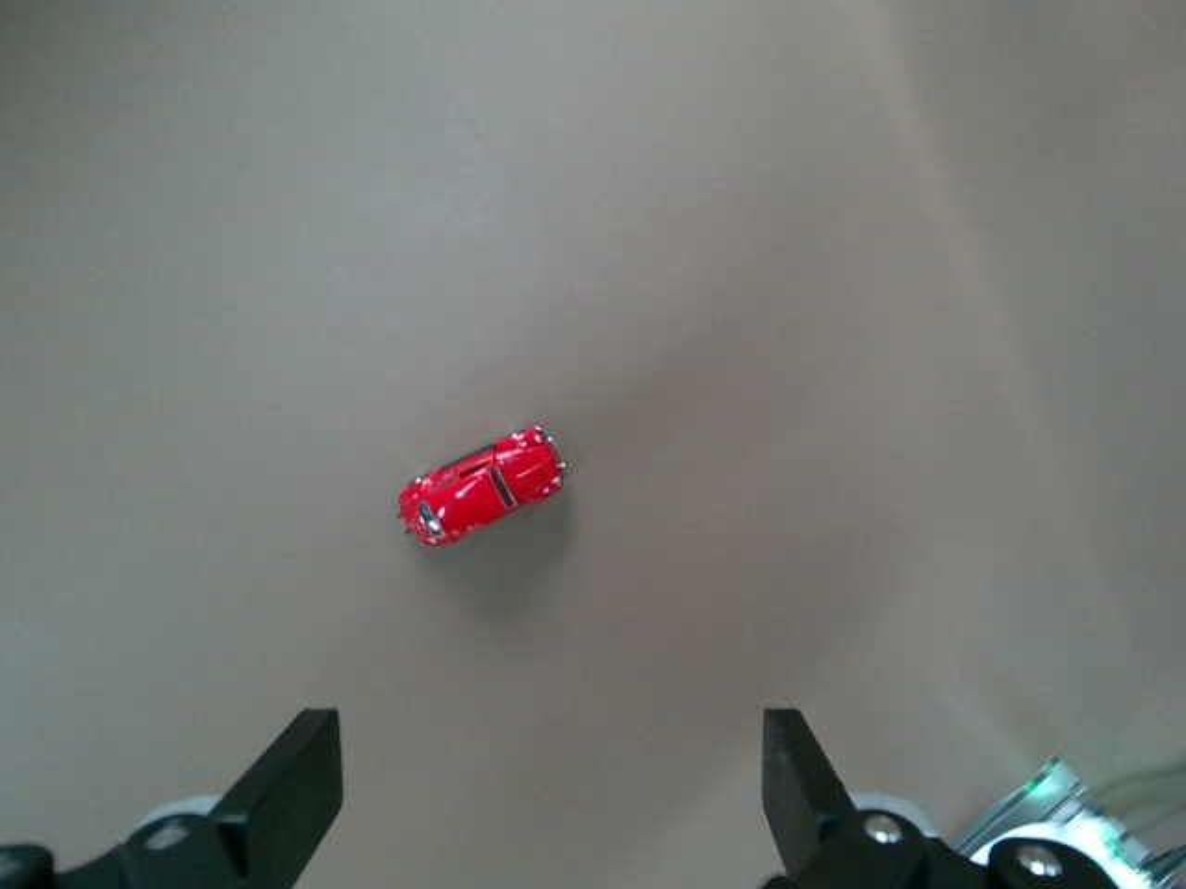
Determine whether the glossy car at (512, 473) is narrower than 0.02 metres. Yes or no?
no
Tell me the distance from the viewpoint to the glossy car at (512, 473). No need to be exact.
roughly 46 centimetres
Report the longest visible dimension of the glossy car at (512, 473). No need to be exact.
roughly 11 centimetres
